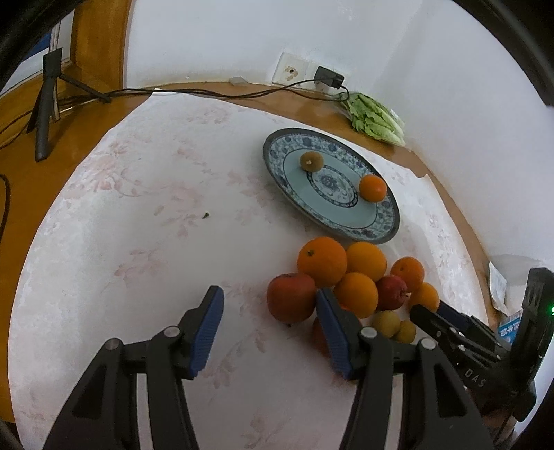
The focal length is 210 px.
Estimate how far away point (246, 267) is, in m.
0.14
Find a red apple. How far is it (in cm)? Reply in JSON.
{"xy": [291, 301], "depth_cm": 11.3}
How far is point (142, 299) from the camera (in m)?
0.11
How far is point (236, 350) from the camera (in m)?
0.11
